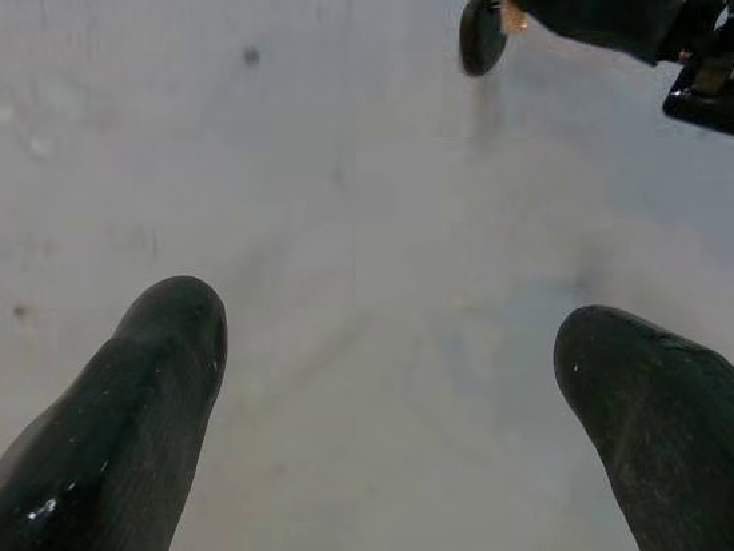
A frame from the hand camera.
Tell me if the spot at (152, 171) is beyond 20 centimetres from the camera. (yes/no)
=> Yes
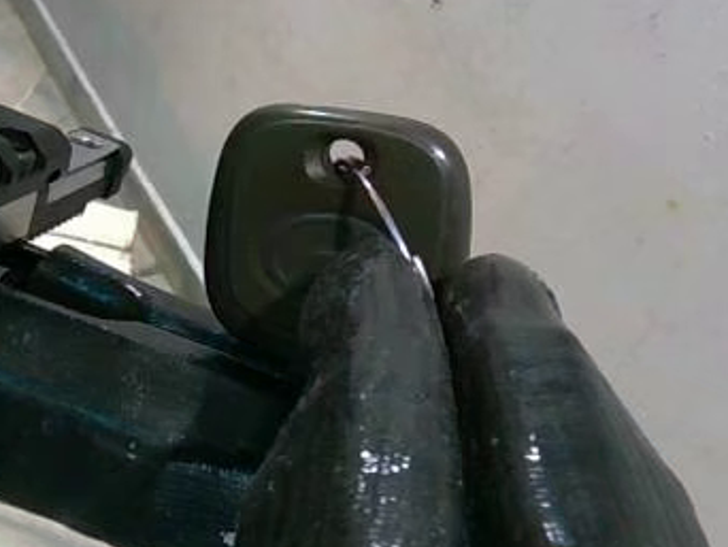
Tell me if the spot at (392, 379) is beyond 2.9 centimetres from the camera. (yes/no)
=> Yes
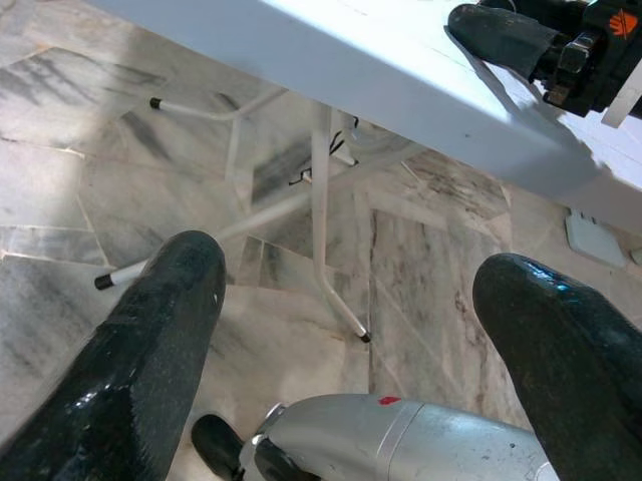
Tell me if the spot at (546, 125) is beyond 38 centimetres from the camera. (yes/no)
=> No
